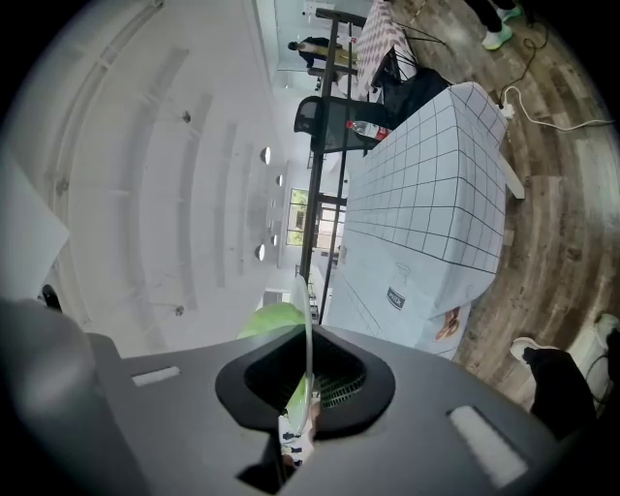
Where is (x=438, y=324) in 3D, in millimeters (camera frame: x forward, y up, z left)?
(283, -189, -326)

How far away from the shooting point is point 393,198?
46.8cm

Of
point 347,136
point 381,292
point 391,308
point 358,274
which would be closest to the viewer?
point 391,308

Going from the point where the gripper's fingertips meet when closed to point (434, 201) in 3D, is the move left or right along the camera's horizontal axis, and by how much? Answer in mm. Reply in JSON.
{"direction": "right", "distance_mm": 313}

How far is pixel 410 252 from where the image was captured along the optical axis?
0.374 metres

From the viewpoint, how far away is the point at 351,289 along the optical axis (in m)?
0.771

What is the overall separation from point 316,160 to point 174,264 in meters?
3.316

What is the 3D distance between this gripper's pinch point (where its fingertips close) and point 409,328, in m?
0.385

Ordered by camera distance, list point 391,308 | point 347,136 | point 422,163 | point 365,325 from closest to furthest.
point 422,163 < point 391,308 < point 365,325 < point 347,136

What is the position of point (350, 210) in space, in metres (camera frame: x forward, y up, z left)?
(0.906, 0.253, -0.252)

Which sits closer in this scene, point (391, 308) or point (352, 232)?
point (391, 308)

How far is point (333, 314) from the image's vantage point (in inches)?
39.72

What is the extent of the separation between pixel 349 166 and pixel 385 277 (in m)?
0.966

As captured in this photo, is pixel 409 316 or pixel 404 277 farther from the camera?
pixel 404 277

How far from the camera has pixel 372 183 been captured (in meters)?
0.631

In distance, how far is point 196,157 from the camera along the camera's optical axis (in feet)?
8.113

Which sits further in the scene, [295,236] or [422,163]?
[295,236]

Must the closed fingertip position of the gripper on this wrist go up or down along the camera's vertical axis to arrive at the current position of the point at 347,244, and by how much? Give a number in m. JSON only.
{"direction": "up", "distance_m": 0.088}

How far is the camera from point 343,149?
0.814 meters

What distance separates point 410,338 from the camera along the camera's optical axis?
31.4 cm

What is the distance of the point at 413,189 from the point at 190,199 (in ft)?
12.647

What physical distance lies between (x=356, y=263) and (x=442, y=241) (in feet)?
1.581

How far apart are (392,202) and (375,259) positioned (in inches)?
8.95

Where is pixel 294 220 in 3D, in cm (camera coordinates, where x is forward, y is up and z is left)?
(610.6, 126.1, 70.8)

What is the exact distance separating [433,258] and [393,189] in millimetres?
298

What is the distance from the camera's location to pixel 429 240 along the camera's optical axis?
1.004ft

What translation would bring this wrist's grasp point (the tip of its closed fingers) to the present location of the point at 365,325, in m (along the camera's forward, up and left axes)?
(0.457, -0.264, -0.239)
